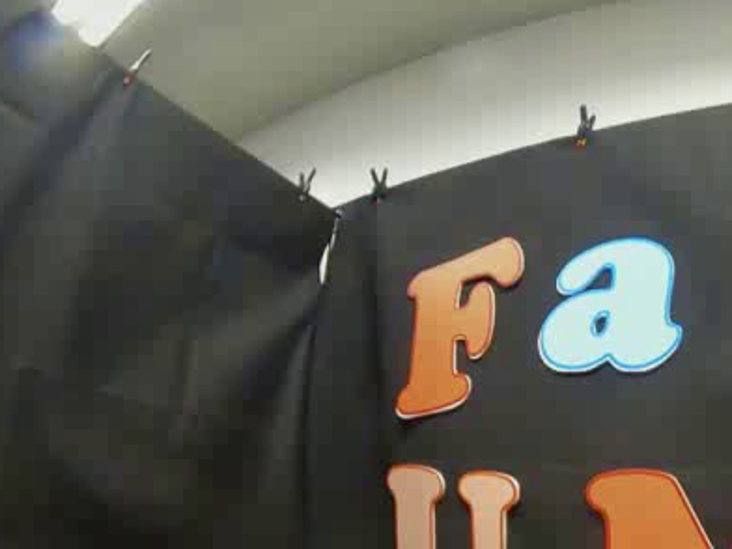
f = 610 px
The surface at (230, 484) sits 1133 millimetres from the camera.
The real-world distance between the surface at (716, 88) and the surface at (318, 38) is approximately 1517 millimetres.
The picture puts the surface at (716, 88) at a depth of 1153 millimetres.
